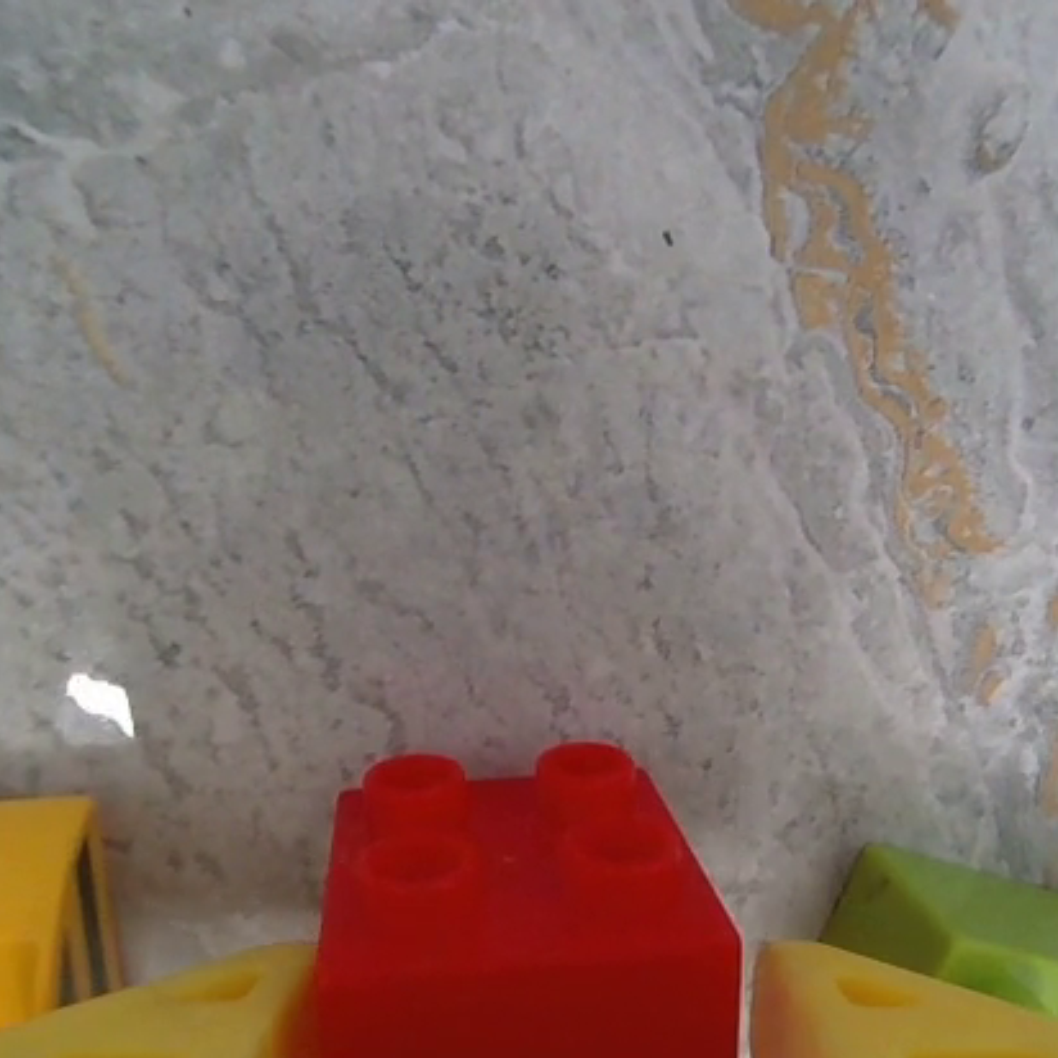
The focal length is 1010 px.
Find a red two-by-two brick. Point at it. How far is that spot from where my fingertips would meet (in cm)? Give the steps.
Where the fingertips would meet: pixel (545, 996), depth ≈ 9.3 cm
Red two-by-two brick: pixel (532, 943), depth ≈ 7.4 cm
Ahead = object depth - fingertip depth = 7.4 - 9.3 = -1.9 cm
Right of the fingertips ≈ -0.1 cm
Down from the fingertips ≈ -1.1 cm
Straight-line distance = sqrt(ahead^2 + right^2 + down^2) = sqrt((-1.9)^2 + (-0.1)^2 + (-1.1)^2) = 2.2 cm
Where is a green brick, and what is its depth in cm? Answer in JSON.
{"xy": [1036, 948], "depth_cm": 9.7}
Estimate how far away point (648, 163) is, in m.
0.089
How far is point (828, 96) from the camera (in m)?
0.089
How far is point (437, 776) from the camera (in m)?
0.092
